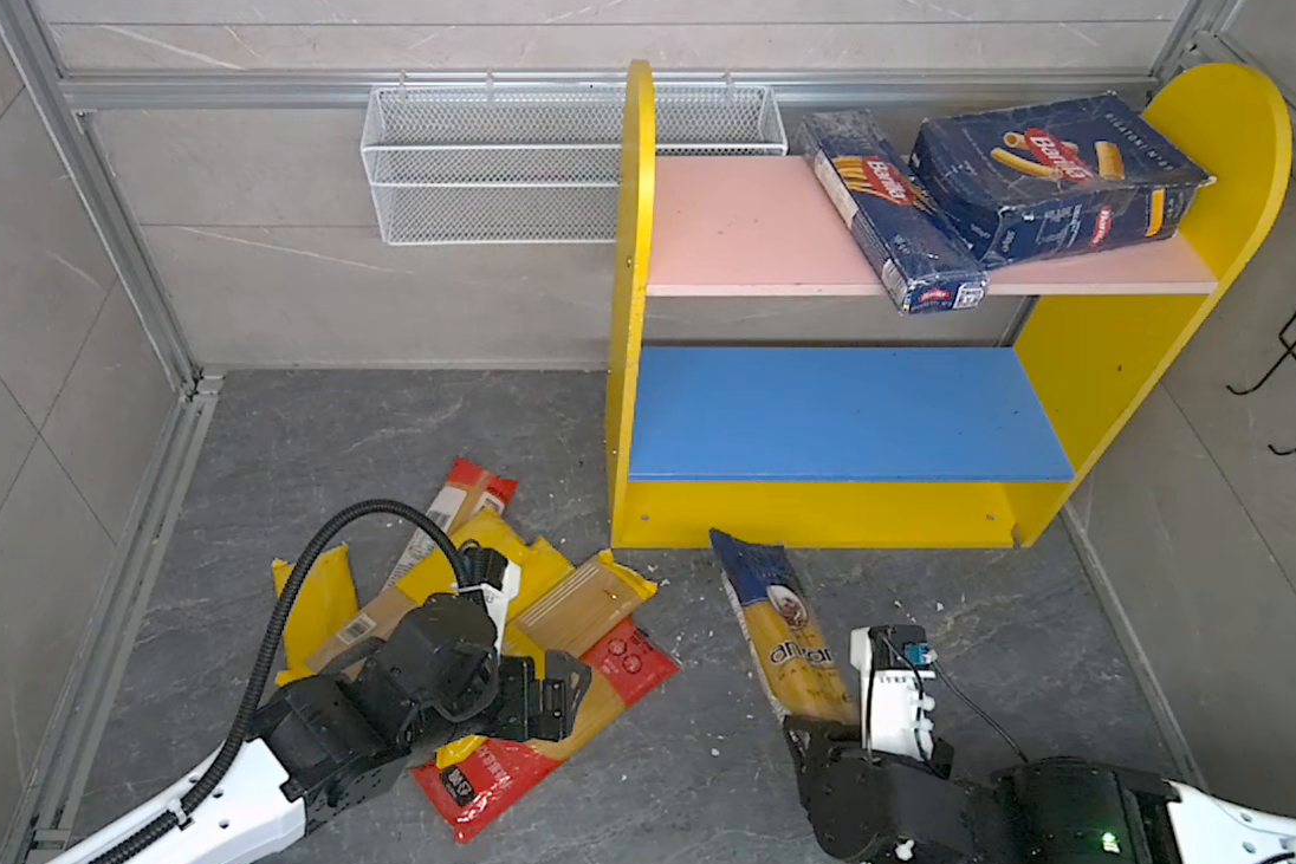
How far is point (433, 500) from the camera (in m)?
1.055
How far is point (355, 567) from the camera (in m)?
1.022
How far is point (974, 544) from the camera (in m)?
1.041
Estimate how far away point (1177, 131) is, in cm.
77.3
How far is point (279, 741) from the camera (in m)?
0.528
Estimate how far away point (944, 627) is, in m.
0.977
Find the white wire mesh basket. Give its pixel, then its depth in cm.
(503, 176), 89.8 cm
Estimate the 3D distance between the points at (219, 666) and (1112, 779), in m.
0.826
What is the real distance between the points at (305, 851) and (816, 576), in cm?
62.6
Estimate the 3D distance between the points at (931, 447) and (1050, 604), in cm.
24.1
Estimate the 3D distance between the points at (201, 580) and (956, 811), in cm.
83.7
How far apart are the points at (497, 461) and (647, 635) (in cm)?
31.3
